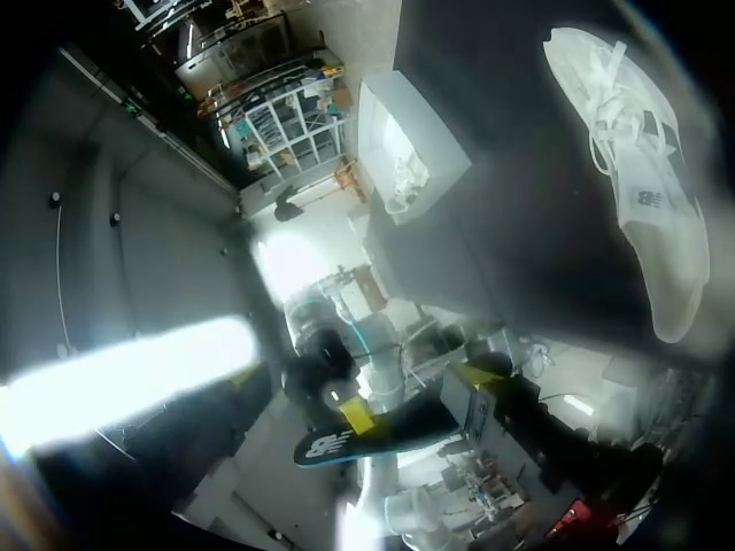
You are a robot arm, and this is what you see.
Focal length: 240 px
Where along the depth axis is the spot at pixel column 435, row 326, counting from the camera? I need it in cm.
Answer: Around 440.6 cm.
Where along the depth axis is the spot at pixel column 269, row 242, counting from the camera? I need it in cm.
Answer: Around 480.7 cm.
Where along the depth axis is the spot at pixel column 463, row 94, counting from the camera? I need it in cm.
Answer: Around 29.4 cm.
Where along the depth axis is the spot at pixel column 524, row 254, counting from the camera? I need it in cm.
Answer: Around 37.3 cm.
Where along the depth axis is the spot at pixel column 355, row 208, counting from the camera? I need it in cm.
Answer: Around 475.2 cm.
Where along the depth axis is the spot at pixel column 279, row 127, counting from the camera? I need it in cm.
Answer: Around 310.4 cm.
